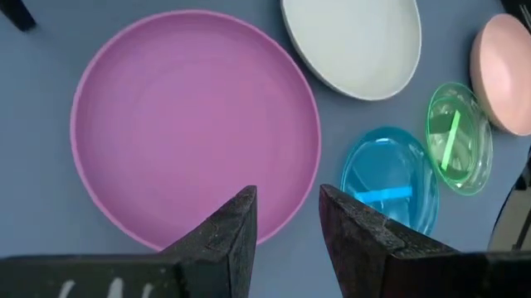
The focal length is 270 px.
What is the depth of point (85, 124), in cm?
17.5
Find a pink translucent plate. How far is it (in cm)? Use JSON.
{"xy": [194, 124], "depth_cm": 21.5}
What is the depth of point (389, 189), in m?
0.30
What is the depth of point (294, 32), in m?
0.24
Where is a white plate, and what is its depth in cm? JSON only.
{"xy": [357, 38], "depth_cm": 29.9}
